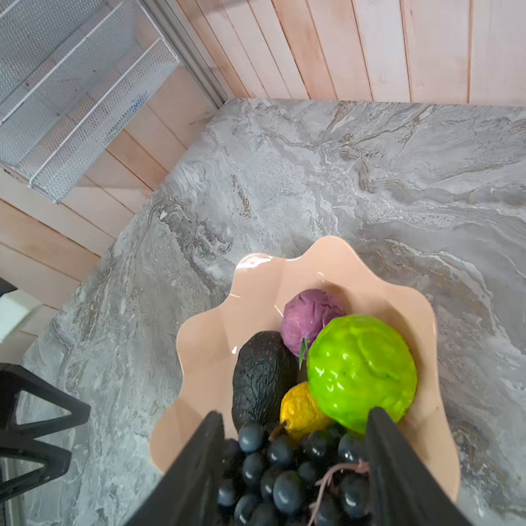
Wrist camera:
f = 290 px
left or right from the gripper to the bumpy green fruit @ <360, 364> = Right.
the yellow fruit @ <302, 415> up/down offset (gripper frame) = 10 cm down.
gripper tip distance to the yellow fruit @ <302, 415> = 13 cm.
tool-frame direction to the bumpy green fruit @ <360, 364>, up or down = Down.
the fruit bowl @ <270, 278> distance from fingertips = 21 cm.
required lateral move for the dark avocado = Left.
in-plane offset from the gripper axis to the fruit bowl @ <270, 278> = 2 cm left, 7 cm down.
